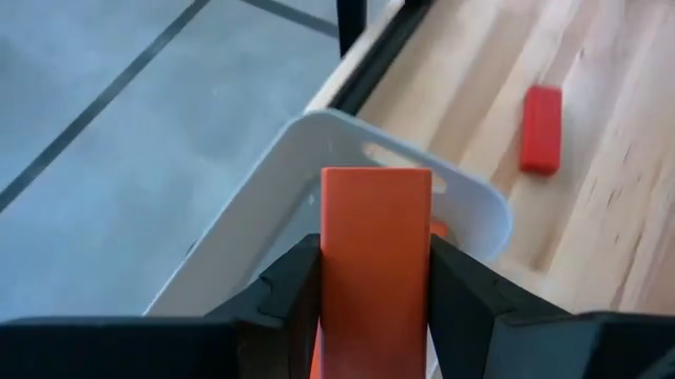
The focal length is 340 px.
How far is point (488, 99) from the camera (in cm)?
29.4
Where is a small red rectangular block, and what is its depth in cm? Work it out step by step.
Pixel: (542, 106)
Edge pixels: (522, 129), (560, 131)
Size in pixels = √((560 - 522)² + (131 - 129)²) = 38 px
Actual size ≈ 2.8 cm
Depth = focal length · actual size / size in pixels = 340 · 2.8 / 38 = 25.1 cm
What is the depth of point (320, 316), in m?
0.09
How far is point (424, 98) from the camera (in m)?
0.30
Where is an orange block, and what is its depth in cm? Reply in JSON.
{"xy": [375, 199], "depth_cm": 8.9}
